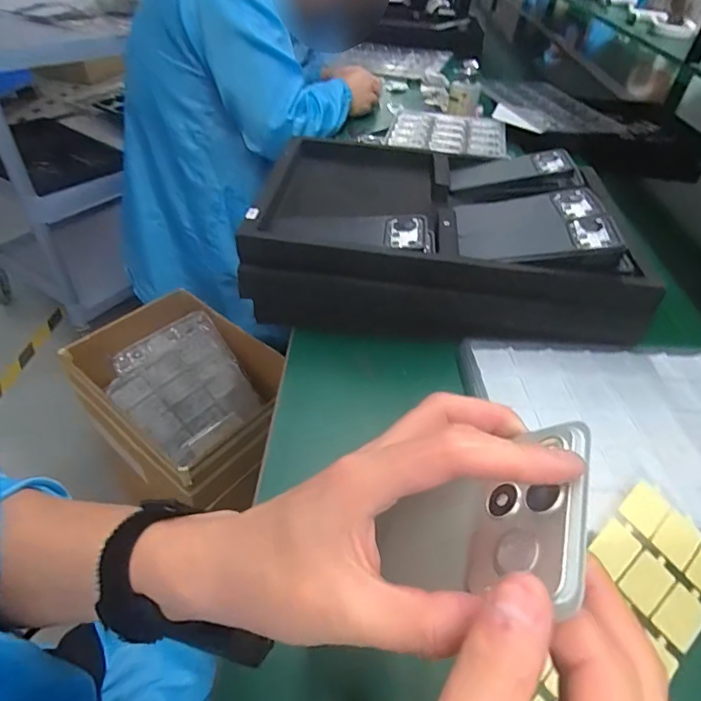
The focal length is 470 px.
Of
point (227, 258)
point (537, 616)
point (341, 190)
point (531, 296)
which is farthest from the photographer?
point (227, 258)

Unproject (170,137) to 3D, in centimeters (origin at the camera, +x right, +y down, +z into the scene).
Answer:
(-36.8, -43.5, 96.2)

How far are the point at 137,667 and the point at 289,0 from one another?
1442 mm

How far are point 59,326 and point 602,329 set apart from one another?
1.704 metres

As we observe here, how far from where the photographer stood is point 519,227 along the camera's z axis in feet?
1.693

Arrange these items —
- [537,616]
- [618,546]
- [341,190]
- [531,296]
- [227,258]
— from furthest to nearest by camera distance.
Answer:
1. [227,258]
2. [341,190]
3. [531,296]
4. [618,546]
5. [537,616]

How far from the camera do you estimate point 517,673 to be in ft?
0.414

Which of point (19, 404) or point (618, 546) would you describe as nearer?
point (618, 546)

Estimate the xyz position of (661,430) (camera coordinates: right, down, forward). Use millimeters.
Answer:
(282, 73, 428)

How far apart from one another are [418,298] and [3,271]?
1.697m

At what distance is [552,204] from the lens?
0.537m

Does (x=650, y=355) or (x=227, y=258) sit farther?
(x=227, y=258)

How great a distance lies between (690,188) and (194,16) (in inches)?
41.66

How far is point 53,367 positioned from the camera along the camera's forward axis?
1.465m

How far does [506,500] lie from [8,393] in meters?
1.673

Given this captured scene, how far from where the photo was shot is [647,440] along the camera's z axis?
41.6cm

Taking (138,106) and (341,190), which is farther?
(138,106)

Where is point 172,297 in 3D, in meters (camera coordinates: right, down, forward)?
(-0.379, -0.113, 1.007)

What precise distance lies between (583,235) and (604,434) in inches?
7.92

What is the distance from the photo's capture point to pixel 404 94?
4.023 ft

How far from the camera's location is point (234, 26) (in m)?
0.761

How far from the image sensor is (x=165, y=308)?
98.8 cm

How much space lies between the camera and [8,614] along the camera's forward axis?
0.845 ft
